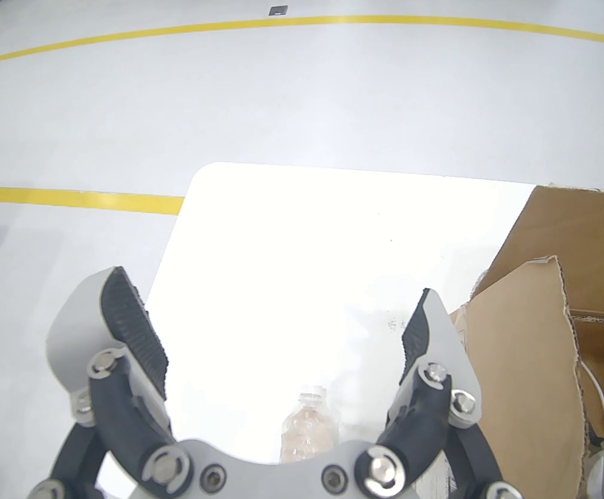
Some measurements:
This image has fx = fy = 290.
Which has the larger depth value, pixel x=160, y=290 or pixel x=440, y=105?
Pixel x=440, y=105 is the farther one.
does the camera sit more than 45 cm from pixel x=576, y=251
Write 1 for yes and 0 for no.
0
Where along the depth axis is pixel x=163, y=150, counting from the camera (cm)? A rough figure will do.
Looks like 146 cm.
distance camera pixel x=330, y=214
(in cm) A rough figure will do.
That's 52 cm.
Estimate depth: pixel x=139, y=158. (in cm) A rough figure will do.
It's about 145 cm away.
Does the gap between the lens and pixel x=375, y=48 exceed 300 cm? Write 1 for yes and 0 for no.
0
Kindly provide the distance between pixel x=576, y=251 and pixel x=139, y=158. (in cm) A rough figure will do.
The distance is about 168 cm.
